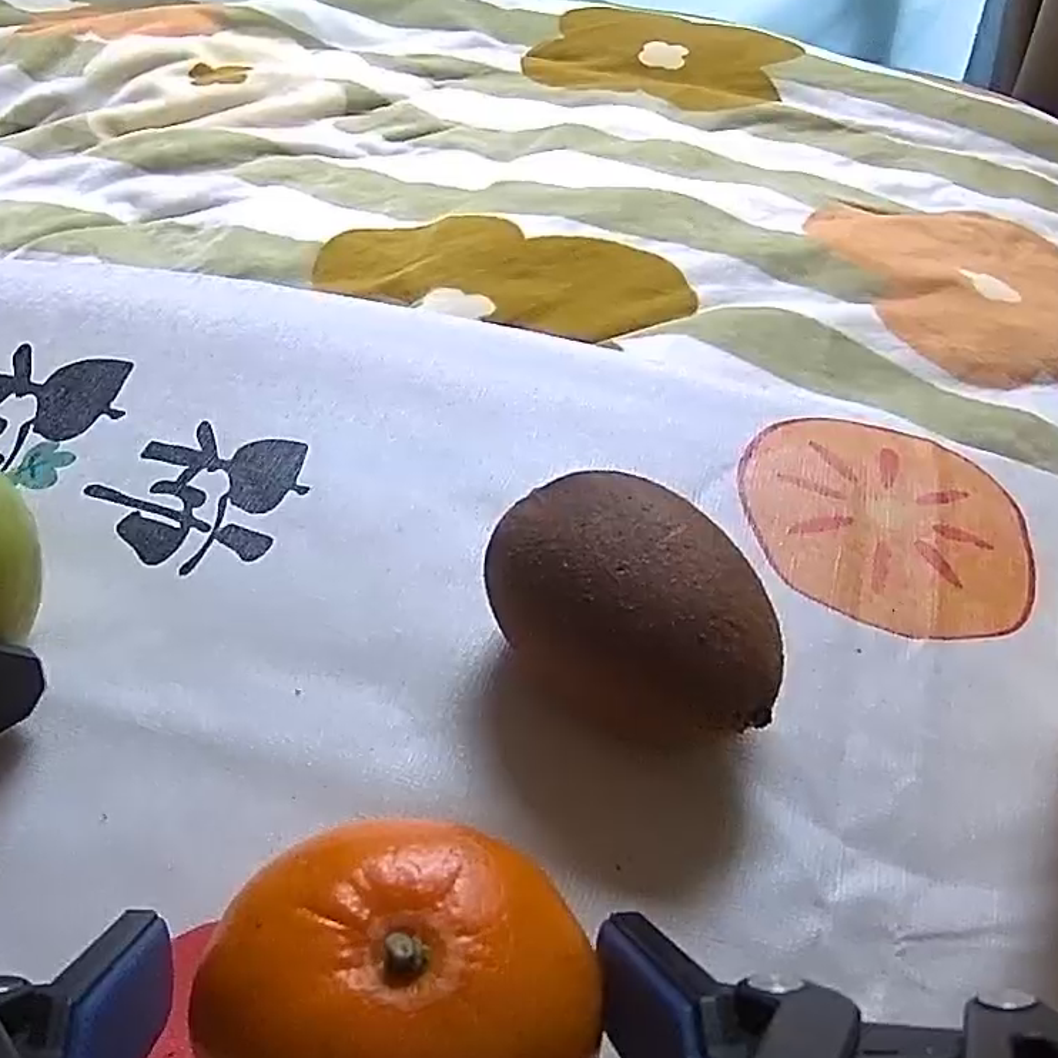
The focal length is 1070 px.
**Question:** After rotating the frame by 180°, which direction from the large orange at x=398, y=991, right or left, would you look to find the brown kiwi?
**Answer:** Left

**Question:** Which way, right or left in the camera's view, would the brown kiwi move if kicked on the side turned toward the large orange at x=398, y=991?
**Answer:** Right

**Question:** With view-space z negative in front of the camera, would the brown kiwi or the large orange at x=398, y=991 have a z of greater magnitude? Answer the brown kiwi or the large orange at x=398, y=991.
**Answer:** The brown kiwi

